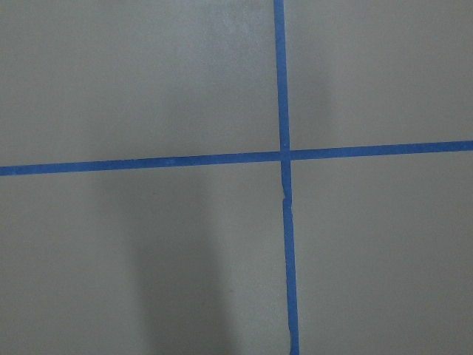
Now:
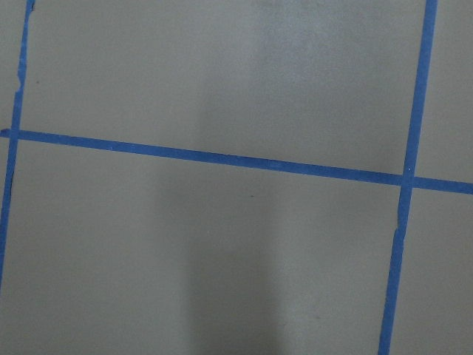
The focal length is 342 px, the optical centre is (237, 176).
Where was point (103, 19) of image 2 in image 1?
out of view
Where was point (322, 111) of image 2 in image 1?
[202, 106]
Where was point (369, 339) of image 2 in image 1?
[278, 299]
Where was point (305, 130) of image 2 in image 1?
[190, 125]
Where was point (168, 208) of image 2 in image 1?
[77, 219]
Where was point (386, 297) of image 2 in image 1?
[286, 260]
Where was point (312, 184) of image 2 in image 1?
[205, 173]
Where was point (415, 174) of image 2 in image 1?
[290, 149]
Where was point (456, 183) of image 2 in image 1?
[325, 150]
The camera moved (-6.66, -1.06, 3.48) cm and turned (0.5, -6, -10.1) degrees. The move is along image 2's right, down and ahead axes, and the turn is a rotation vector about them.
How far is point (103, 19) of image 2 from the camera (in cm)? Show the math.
Same point in image 1: out of view, so can't triangulate
Estimated depth ≈ 34.8 cm
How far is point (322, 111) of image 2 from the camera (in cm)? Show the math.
Same point in image 1: (202, 106)
Lens distortion: small
With the camera's turn undone = (202, 106) rotated by (-0.5, 6, 10.1) degrees = (250, 107)
Shift in x = 250 - 322 = -72 px
Pixels from centre = 250 - 237 = 13 px
Depth = (focal length · move right - pixels from centre · move ahead) / shift = (342 · (-6.66) - 13 · 3.48) / (-72) = (-2277.72 - 45.24) / (-72) = -2322.96 / (-72) = 32.3 cm
